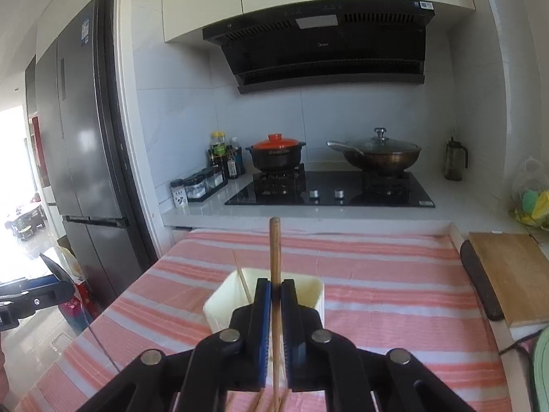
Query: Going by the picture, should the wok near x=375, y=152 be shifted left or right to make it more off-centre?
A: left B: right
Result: B
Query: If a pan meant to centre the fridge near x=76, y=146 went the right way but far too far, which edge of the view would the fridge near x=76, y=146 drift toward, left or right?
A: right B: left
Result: A
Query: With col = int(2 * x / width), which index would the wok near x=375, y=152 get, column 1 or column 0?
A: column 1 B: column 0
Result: A
